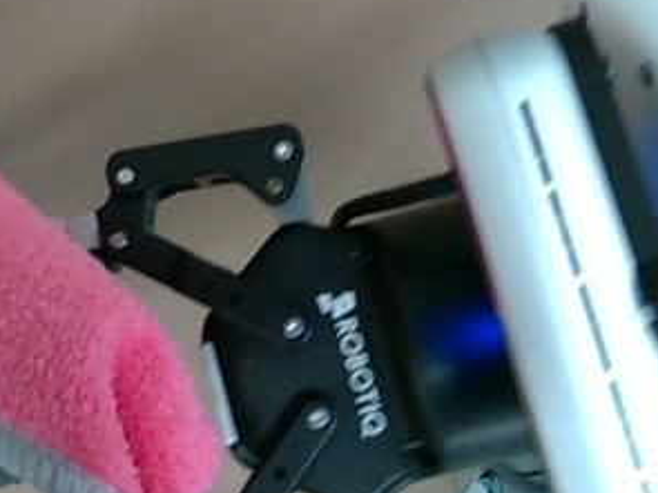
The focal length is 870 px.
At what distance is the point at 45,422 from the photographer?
122 millimetres

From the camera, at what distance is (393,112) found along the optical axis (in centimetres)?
74.6

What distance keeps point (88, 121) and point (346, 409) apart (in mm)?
366

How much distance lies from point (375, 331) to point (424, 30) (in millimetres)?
569

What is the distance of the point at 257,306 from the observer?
0.219 m

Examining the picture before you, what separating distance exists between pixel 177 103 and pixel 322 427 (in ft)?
1.319

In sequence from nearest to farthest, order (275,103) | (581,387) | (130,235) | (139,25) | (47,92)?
(581,387) < (130,235) < (47,92) < (139,25) < (275,103)

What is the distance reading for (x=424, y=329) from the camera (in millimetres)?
218

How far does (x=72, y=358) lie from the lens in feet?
0.409

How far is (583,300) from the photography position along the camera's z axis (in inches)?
8.24

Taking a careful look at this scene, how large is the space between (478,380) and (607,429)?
0.133 ft

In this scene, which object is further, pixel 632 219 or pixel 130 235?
pixel 130 235

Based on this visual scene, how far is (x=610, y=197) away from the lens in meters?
0.210

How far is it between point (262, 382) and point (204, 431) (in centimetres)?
7.5

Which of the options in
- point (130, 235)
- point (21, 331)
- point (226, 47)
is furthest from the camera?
point (226, 47)

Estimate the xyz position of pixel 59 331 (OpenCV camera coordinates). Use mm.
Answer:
(-40, 13, 125)

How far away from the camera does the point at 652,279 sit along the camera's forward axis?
0.688ft

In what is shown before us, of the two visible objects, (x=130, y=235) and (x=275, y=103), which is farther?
(x=275, y=103)

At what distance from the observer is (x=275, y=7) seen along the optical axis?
2.005 feet

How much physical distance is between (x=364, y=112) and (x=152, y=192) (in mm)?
494

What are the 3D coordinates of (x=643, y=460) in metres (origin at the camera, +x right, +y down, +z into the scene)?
(0.069, 0.047, 0.208)

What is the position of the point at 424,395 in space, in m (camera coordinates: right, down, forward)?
(0.022, 0.035, 0.214)

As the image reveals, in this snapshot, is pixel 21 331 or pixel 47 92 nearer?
pixel 21 331
